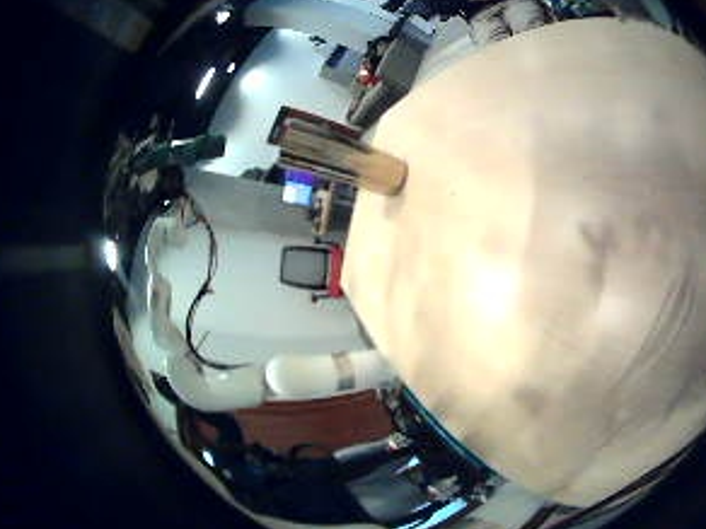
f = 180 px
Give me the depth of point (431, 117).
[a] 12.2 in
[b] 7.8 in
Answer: [a] 12.2 in
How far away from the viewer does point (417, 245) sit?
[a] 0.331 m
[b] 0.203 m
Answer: [a] 0.331 m
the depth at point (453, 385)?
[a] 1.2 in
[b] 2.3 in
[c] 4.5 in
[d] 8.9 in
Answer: [d] 8.9 in
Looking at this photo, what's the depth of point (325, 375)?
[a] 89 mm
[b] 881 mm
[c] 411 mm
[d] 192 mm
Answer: [c] 411 mm
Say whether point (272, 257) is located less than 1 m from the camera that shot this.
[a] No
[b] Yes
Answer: [a] No
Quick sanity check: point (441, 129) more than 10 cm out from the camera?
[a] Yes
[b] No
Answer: [a] Yes
